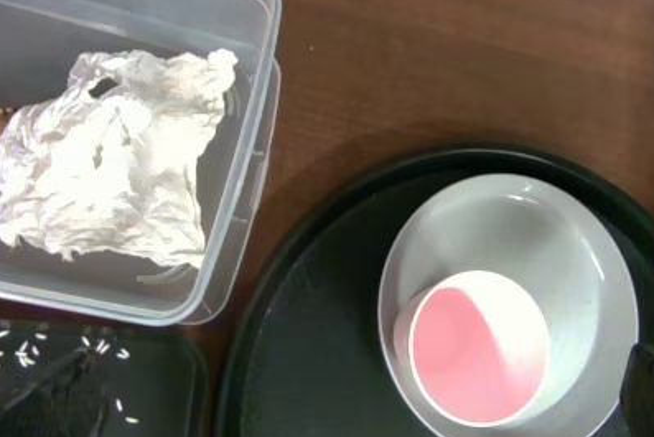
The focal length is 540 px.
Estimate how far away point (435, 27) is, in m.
0.420
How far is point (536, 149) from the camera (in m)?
0.415
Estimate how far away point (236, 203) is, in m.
0.351
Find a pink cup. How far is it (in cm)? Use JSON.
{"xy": [471, 337], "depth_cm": 28.6}
